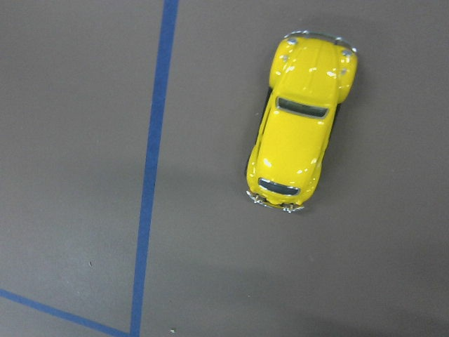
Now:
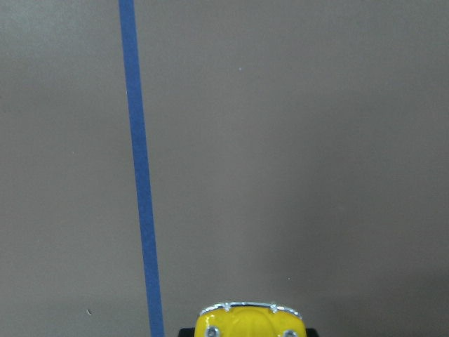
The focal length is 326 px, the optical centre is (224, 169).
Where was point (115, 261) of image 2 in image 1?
[112, 249]
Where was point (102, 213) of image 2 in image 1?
[105, 211]
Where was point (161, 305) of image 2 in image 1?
[143, 290]
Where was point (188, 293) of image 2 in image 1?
[166, 288]
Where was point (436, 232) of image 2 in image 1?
[389, 304]
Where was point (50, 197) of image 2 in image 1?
[65, 188]
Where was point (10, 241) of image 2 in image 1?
[32, 213]
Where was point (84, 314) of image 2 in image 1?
[84, 278]
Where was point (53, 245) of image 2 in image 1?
[65, 224]
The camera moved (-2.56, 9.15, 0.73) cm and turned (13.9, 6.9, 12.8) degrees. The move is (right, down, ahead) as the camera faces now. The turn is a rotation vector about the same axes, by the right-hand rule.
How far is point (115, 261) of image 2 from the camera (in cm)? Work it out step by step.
Match in image 1: (112, 249)
Lens distortion: small
With the camera's turn undone = (112, 249) rotated by (-13.9, -6.9, -12.8) degrees = (85, 379)
Parallax in y = 379 − 261 = 118 px
Pixels from centre = 379 − 169 = 210 px
Depth = (focal length × move down − pixels from centre × move ahead) ÷ parallax = (326 × 9.15 − 210 × 0.73) ÷ 118 = (2982.9 − 153.3) ÷ 118 = 2829.6 ÷ 118 = 24.0 cm
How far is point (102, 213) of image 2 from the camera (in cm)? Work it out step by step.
Match in image 1: (105, 211)
Lens distortion: small
With the camera's turn undone = (105, 211) rotated by (-13.9, -6.9, -12.8) degrees = (71, 334)
Parallax in y = 334 − 213 = 121 px
Pixels from centre = 334 − 169 = 165 px
Depth = (focal length × move down − pixels from centre × move ahead) ÷ parallax = (326 × 9.15 − 165 × 0.73) ÷ 121 = (2982.9 − 120.45) ÷ 121 = 2862.45 ÷ 121 = 23.7 cm
